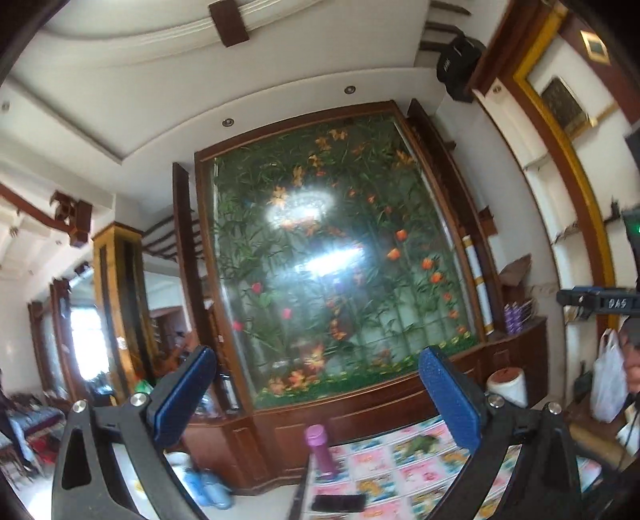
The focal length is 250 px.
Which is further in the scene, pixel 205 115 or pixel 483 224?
pixel 483 224

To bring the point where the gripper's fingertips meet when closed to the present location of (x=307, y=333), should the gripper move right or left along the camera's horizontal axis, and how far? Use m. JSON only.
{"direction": "left", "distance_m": 0.060}

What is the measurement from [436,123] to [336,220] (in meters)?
1.773

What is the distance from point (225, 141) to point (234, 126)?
0.193m

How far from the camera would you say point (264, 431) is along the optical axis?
59.88 inches

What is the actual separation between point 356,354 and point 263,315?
2.321ft

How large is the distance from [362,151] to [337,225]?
687mm

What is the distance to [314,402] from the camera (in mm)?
1512

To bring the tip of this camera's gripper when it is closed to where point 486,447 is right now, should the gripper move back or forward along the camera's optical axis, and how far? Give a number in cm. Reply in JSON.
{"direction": "back", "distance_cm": 8.6}

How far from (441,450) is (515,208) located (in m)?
1.822

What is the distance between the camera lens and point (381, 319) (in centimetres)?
163.8

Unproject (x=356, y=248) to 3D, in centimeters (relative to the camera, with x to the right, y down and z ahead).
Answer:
(27.5, -18.7, 168.5)

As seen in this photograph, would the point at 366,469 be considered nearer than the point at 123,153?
Yes

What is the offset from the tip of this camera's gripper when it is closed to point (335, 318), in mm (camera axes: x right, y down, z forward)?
(131, 255, 1525)

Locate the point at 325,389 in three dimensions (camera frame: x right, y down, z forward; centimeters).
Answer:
(5.9, 79.6, 159.4)

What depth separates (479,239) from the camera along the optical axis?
5.234 ft

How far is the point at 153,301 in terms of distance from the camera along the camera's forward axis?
4509 millimetres

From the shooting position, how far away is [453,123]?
1.822 metres

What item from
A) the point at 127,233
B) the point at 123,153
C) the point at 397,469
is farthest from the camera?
the point at 127,233

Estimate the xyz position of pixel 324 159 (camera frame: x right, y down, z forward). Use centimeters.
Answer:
(6.1, -92.6, 180.0)

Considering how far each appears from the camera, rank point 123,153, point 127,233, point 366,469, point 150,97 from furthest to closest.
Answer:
point 127,233 → point 123,153 → point 150,97 → point 366,469

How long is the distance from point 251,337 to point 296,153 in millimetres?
1476

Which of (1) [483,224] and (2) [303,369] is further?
(1) [483,224]

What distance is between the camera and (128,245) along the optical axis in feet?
6.343

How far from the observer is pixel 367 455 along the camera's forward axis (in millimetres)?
725

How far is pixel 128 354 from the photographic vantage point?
1.592m

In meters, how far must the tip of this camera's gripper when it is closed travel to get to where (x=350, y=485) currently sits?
0.781
